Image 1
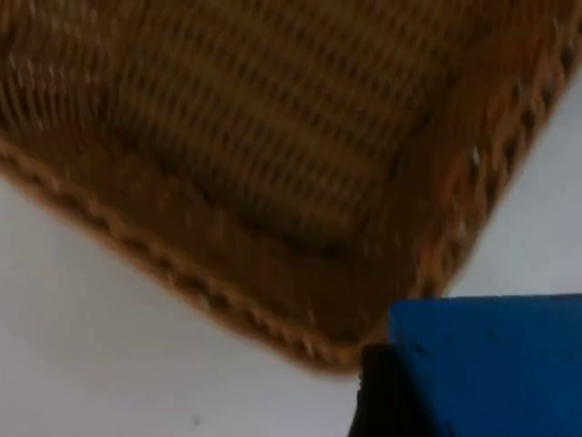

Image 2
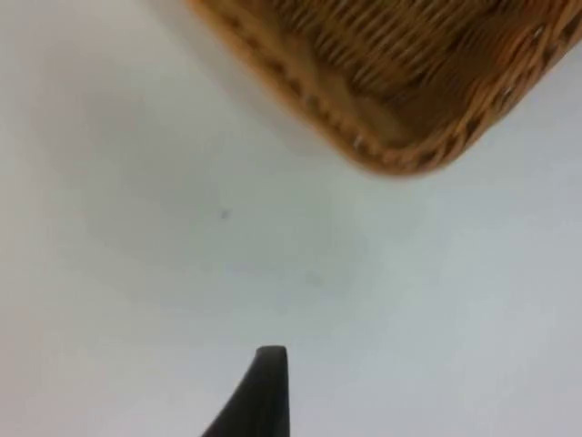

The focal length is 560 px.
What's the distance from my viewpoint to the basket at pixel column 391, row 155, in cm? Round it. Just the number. 22
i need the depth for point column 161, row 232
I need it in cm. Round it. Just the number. 29
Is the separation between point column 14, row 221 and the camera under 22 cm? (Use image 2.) Nope.
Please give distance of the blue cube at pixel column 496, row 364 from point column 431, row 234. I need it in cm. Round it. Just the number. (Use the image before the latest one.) 10
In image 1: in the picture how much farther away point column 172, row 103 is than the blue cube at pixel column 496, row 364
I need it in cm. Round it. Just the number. 15
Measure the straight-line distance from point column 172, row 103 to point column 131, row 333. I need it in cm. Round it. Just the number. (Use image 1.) 11
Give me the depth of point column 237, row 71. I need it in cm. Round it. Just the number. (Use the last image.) 28
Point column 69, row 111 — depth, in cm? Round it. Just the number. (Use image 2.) 28
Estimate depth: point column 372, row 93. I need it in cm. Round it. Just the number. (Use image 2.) 28
